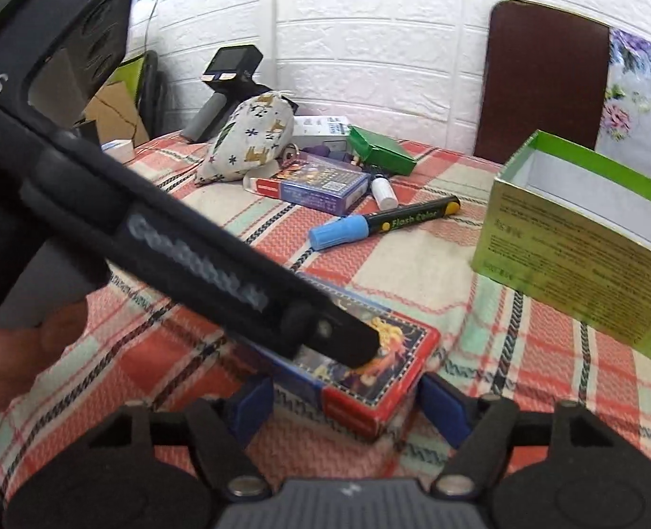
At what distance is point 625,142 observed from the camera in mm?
318

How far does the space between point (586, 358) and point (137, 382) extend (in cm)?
24.7

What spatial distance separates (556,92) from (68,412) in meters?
0.574

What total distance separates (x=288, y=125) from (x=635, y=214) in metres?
0.387

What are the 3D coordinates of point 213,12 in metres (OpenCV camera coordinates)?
(-0.240, -0.529, 0.568)

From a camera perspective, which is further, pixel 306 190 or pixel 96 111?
pixel 96 111

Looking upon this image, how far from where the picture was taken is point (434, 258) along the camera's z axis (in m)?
0.236

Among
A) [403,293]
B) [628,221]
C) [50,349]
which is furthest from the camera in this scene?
[628,221]

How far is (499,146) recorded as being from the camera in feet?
1.435

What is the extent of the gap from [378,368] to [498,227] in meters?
0.121

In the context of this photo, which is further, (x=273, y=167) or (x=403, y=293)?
(x=273, y=167)

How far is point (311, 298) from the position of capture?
87mm

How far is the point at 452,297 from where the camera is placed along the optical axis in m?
0.201

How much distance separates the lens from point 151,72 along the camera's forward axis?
0.638 metres

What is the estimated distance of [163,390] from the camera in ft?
0.499

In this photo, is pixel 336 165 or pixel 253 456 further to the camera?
pixel 336 165

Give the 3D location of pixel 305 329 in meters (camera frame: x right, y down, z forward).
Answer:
(-0.005, 0.016, 0.085)

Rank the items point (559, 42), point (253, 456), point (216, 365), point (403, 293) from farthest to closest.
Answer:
point (559, 42), point (403, 293), point (216, 365), point (253, 456)

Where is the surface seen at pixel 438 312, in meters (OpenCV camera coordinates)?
(0.064, 0.027, 0.192)

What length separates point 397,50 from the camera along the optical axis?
1.507ft

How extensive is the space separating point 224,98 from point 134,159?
168mm

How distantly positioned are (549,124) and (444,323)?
379 millimetres

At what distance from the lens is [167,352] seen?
172mm
